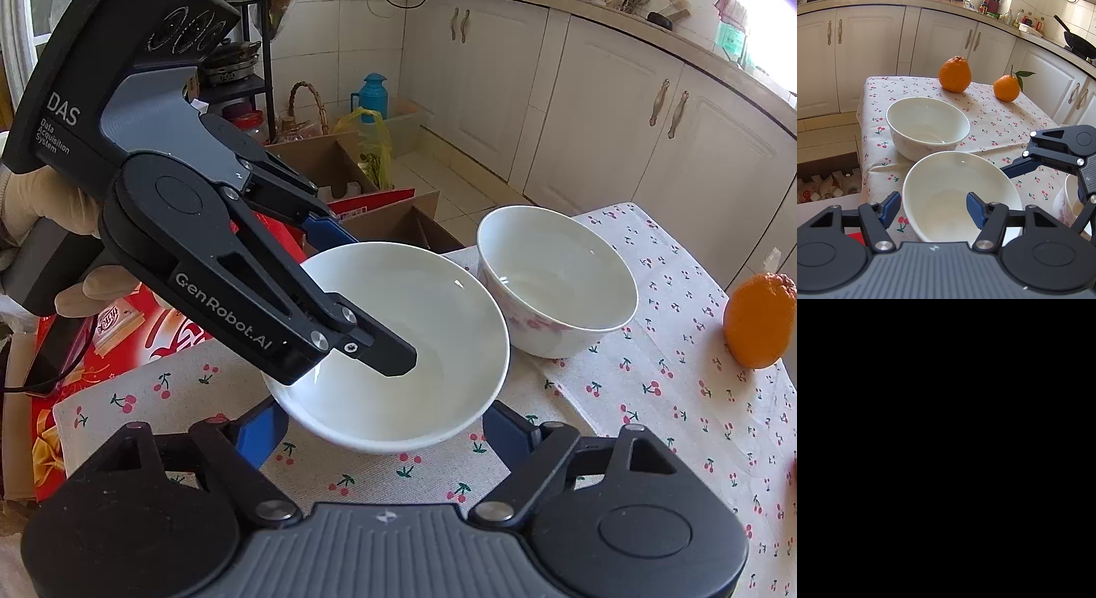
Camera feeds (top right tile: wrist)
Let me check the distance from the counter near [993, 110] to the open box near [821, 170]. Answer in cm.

59.7cm

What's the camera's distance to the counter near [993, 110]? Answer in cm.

40.5cm

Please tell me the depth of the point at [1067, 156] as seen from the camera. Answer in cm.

13.4cm

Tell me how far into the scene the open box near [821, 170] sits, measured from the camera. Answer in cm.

49.4cm

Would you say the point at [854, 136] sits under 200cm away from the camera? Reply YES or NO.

YES

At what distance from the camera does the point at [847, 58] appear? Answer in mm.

742mm

